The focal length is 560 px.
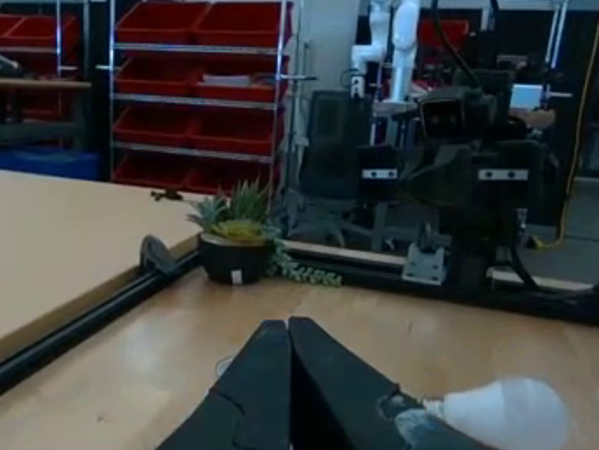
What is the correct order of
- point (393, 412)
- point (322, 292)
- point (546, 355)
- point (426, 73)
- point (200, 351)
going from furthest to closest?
point (426, 73), point (322, 292), point (546, 355), point (200, 351), point (393, 412)

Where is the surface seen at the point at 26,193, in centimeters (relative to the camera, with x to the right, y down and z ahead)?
(-55.3, -6.4, 109.0)

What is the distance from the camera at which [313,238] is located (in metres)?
3.743

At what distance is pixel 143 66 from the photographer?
3544 millimetres

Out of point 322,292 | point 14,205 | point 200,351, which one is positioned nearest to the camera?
point 200,351

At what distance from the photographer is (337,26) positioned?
387.1cm

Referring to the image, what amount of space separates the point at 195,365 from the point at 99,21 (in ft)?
12.838

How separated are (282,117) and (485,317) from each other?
2.880 meters

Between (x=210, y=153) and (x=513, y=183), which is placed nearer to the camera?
(x=513, y=183)

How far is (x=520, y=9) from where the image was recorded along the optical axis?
3.905m

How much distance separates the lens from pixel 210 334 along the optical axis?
566mm

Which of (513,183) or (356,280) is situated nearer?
(513,183)

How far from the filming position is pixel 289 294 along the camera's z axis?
703 mm

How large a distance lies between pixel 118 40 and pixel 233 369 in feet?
12.347

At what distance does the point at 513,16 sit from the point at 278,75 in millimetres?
1663

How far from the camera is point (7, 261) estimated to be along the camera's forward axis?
0.693 m

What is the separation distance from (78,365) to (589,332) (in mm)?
569

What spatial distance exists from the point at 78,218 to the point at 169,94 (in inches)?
104.73

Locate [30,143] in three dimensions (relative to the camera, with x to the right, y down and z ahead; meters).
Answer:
(-1.772, -0.539, 3.553)

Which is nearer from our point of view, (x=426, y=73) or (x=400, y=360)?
(x=400, y=360)

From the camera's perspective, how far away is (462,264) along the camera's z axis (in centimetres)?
73.9

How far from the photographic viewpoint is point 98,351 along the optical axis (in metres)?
0.505

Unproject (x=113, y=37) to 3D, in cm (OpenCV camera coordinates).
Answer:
(-117.0, -117.7, 347.2)
